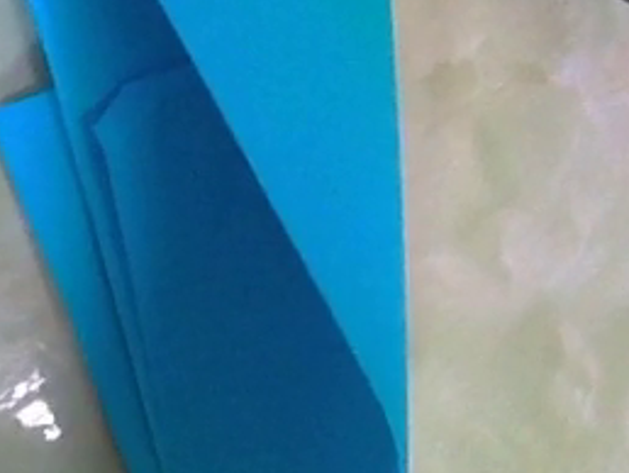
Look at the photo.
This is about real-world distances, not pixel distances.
Point (418, 359) and point (513, 279) sit about 0.022 meters from each other.
From the camera's viewpoint, the farther of point (318, 74) and point (418, 359) is point (418, 359).
Between point (54, 30) and point (513, 279), the one that lies farther from the camera is point (513, 279).
Along the camera's viewing axis, point (118, 35) is 0.080 meters out.
Of the two, point (557, 115) and point (413, 359), the one nearest the camera is point (413, 359).
